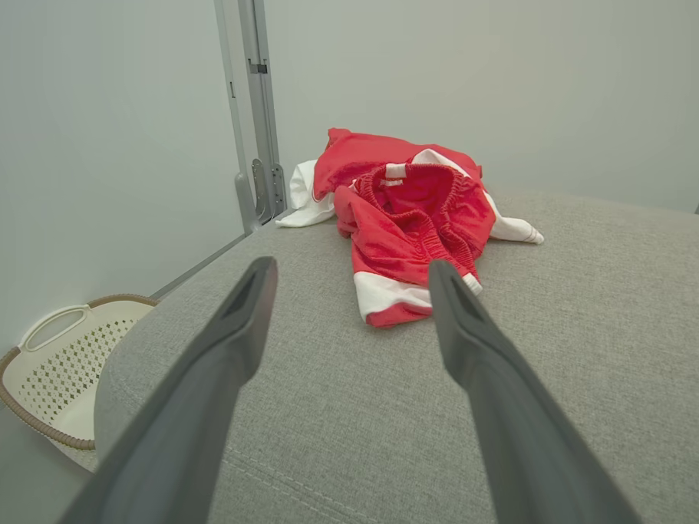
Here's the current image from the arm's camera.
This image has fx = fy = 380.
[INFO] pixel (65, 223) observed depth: 592 millimetres.
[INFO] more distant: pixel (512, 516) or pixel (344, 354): Pixel (344, 354).
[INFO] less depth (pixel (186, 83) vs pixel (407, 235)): Pixel (407, 235).
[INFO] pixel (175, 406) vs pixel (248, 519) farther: Pixel (248, 519).
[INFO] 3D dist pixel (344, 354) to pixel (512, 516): 219 millimetres.
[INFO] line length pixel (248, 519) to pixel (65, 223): 598 millimetres.
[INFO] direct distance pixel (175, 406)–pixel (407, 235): 309 millimetres.
